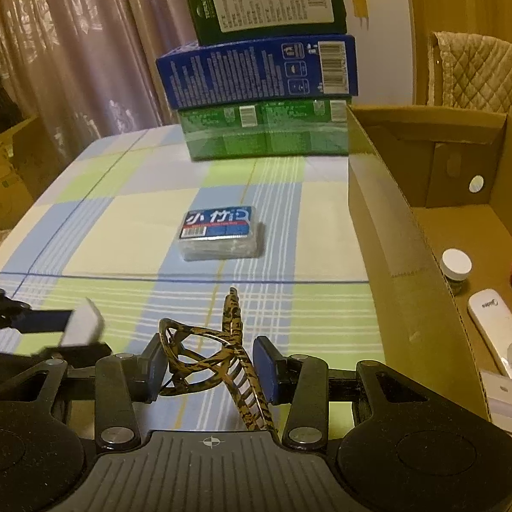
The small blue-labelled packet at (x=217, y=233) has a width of 5.8 cm.
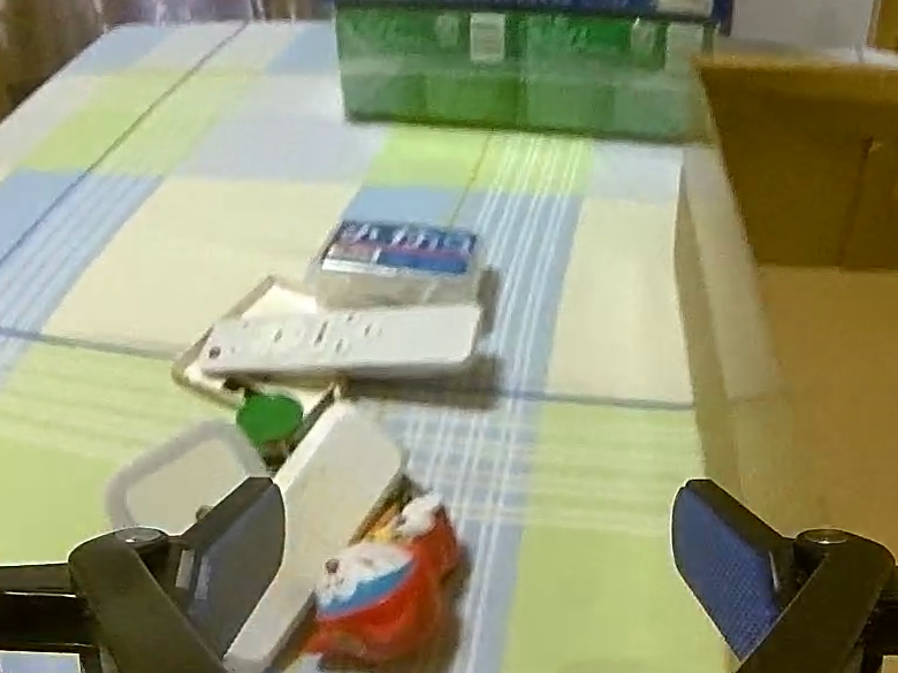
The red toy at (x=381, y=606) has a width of 4.2 cm.
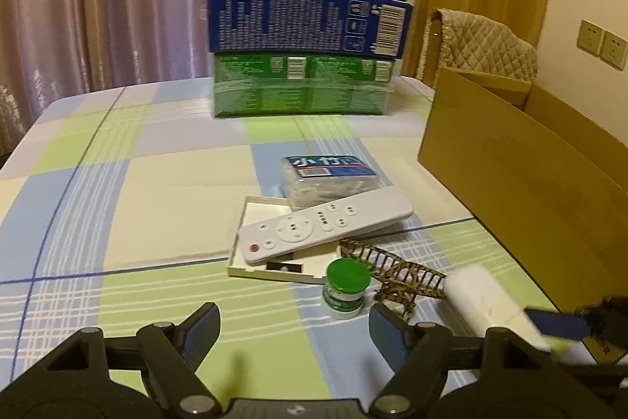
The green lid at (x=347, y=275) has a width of 3.0 cm.
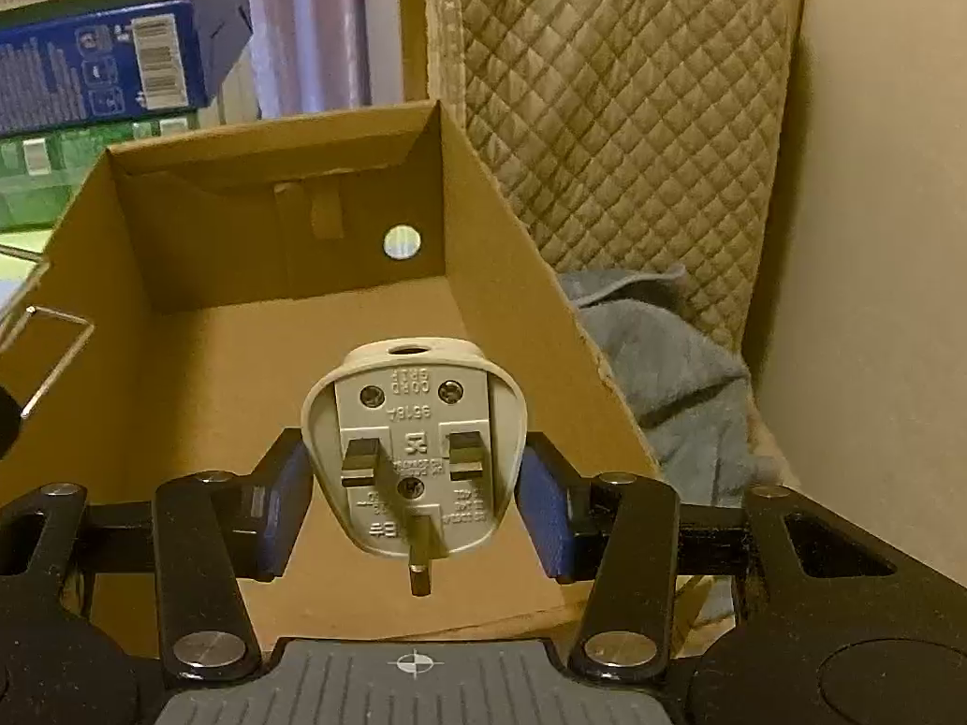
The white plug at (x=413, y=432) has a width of 4.2 cm.
